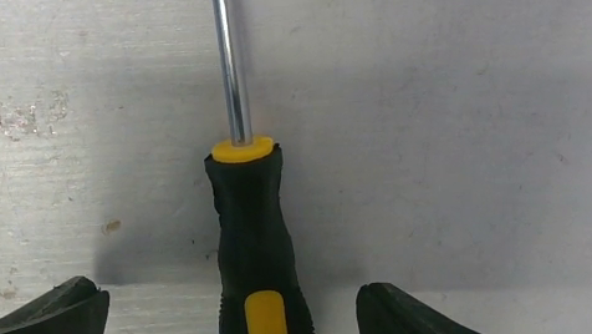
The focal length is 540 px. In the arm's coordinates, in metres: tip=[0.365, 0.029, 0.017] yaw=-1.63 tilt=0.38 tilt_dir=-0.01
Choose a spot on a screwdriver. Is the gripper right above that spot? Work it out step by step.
Screwdriver: at (264, 317)
Where the gripper would land: (228, 289)
Error right in the picture ≈ 0.009 m
Error up in the picture ≈ 0.003 m
Picture right, in the arm's axes = (cos(yaw), sin(yaw)) = (cos(-1.63), sin(-1.63)) = (-0.059, -0.998)
Picture up, in the arm's axes = (-sin(yaw), cos(yaw)) = (0.998, -0.059)
Move = error right × picture right + error up × picture up = 0.009 × (-0.059, -0.998) + 0.003 × (0.998, -0.059) = (0.002, -0.009) m
Target = tip + move = (0.365, 0.029) + (0.002, -0.009) = (0.367, 0.020) m
Distance to move = √(0.002² + (-0.009)²) = 0.009 m
Lined up (within 0.02 m)? 0.009 < 0.02, so yes
